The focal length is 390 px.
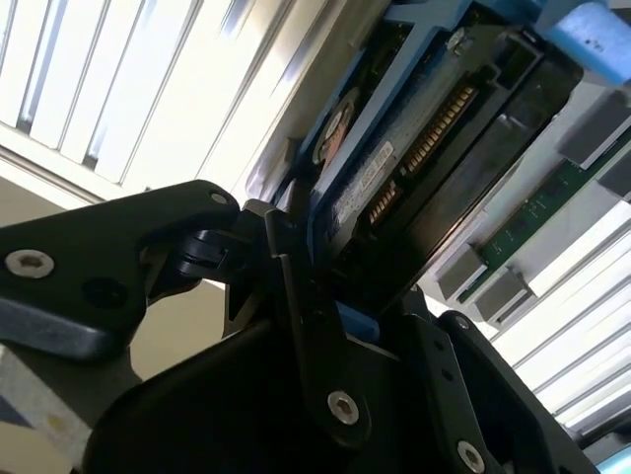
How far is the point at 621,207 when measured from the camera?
0.821ft

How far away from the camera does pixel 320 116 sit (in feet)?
0.696

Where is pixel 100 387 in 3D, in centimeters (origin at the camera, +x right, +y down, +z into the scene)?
(-3.4, 2.4, 6.1)

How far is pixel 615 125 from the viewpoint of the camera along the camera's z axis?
206 mm

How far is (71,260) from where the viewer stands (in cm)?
7.0

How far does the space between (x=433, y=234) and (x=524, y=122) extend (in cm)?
3.4

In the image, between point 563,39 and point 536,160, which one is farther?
point 536,160

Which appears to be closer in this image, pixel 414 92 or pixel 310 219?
pixel 414 92

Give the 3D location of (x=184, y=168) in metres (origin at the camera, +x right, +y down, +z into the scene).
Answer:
(-0.084, -0.043, 0.253)

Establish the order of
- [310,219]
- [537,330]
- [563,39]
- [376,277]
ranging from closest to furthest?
[563,39]
[376,277]
[310,219]
[537,330]

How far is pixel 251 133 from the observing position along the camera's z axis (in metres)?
0.239

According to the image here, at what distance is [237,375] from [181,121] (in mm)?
202

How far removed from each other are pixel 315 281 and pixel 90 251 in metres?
0.049

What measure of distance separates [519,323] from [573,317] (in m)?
0.040

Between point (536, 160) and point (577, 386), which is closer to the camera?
point (536, 160)

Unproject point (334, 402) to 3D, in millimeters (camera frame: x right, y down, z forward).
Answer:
(4, 28, 66)

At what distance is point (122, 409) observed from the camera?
0.057m

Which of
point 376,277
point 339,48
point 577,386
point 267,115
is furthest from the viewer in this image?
point 577,386

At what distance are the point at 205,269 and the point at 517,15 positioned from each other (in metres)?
0.103

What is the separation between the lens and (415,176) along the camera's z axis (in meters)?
0.105

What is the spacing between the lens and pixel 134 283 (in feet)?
0.237

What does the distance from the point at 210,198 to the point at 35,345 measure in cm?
5.8

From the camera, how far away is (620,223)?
255 millimetres
